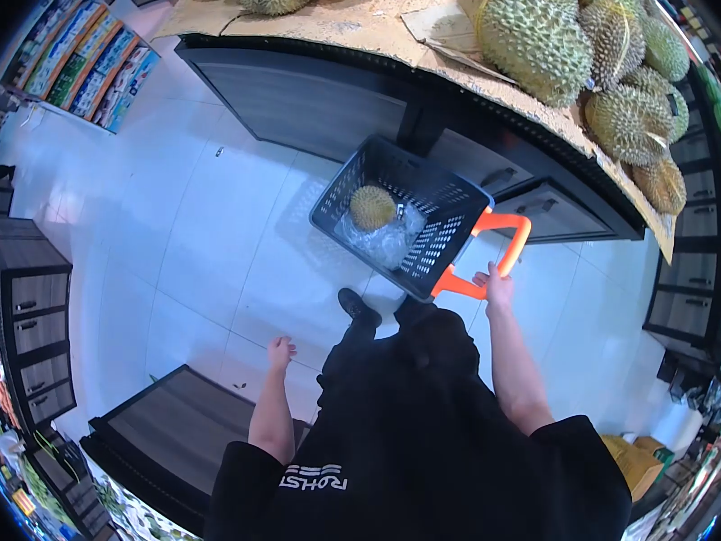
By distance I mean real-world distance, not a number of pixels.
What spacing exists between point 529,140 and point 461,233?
35.5cm

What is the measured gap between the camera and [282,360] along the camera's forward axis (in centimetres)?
56.7

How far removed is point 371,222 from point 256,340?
83.2cm

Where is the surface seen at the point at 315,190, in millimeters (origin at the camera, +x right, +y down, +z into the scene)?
(-225, -402, 1345)

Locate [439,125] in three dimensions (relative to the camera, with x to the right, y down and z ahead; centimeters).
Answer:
(21.0, -38.9, 64.9)

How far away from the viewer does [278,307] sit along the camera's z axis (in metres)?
1.342

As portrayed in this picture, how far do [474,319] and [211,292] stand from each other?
1253 millimetres

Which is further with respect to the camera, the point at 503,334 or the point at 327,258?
the point at 327,258

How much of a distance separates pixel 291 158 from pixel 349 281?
0.683m

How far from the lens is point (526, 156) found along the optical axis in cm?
59.5

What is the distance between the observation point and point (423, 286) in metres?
0.825

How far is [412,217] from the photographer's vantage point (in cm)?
116.7

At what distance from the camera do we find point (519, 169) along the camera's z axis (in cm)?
66.1

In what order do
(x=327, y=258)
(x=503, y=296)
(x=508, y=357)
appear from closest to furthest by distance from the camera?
(x=508, y=357), (x=503, y=296), (x=327, y=258)

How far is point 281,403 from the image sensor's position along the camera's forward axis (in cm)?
46.4

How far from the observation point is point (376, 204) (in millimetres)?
1085

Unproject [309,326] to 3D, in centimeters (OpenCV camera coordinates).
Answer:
(-25.5, 27.6, 133.6)

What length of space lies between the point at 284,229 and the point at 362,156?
606 millimetres

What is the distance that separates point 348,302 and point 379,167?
0.621m

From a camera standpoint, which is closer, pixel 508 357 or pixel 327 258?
pixel 508 357

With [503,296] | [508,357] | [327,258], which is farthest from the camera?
[327,258]

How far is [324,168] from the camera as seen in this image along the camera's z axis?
1310 mm
